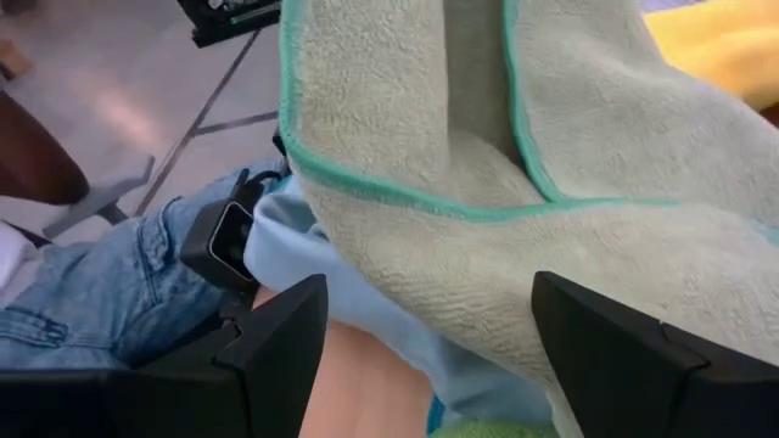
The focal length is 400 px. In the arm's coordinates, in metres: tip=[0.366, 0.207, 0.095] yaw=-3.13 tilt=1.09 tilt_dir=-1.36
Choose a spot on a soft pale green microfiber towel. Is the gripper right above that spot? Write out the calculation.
Soft pale green microfiber towel: at (645, 113)
Where the gripper would land: (433, 295)
Offset right in the image ≈ 0.083 m
Offset up in the image ≈ 0.071 m
Image right, in the arm's axes = (cos(yaw), sin(yaw)) = (cos(-3.13), sin(-3.13)) = (-1.000, -0.012)
Image up, in the arm's axes = (-sin(yaw), cos(yaw)) = (0.012, -1.000)
Move = offset right × image right + offset up × image up = 0.083 × (-1.000, -0.012) + 0.071 × (0.012, -1.000) = (-0.082, -0.072) m
New position = tip + move = (0.366, 0.207) + (-0.082, -0.072) = (0.284, 0.135) m
Length of the move = √((-0.082)² + (-0.072)²) = 0.109 m
Lined up (within 0.02 m)? 0.109 ≥ 0.02, so no
